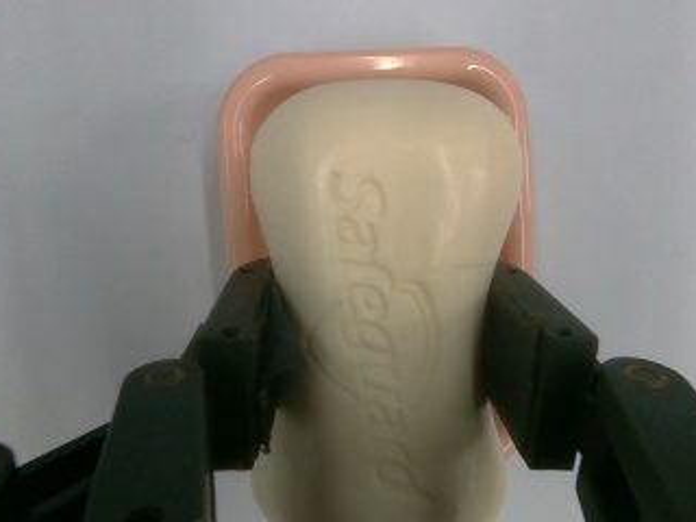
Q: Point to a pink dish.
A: (240, 120)
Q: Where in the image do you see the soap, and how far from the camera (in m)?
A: (388, 251), 0.080 meters
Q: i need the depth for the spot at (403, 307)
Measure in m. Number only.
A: 0.081
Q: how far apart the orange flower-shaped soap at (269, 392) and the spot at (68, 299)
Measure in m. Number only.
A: no orange flower-shaped soap in this image
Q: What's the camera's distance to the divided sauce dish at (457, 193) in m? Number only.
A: not in frame
